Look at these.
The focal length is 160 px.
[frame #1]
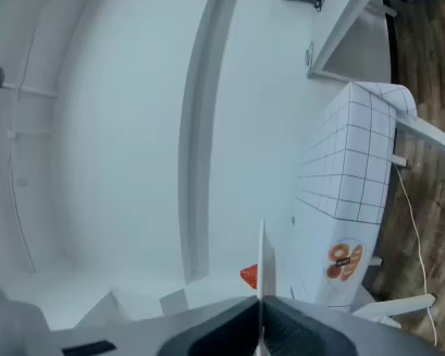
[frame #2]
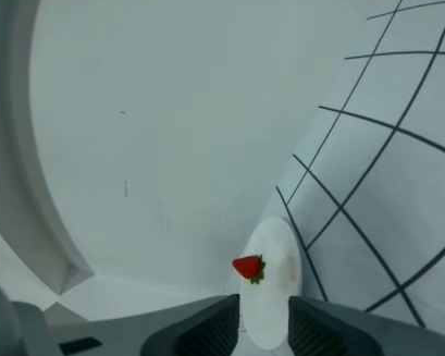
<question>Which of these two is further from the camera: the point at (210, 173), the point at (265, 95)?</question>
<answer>The point at (210, 173)</answer>
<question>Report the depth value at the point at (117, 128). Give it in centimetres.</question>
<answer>Approximately 32.7 centimetres</answer>
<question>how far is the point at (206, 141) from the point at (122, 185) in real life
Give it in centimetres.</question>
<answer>Approximately 22.4 centimetres</answer>
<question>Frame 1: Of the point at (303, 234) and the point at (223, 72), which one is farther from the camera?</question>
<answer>The point at (223, 72)</answer>
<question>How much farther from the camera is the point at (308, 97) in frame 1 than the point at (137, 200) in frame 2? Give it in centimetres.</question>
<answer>46.0 centimetres</answer>
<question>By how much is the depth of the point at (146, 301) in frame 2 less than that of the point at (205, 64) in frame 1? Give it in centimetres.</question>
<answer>44.1 centimetres</answer>
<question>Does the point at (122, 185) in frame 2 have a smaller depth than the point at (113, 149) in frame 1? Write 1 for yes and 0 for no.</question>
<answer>1</answer>
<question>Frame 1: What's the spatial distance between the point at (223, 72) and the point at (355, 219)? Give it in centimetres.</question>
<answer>Approximately 105.1 centimetres</answer>
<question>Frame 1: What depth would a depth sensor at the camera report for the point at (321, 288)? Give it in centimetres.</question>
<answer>Approximately 37.2 centimetres</answer>
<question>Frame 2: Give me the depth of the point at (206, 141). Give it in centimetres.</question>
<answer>Approximately 33.9 centimetres</answer>
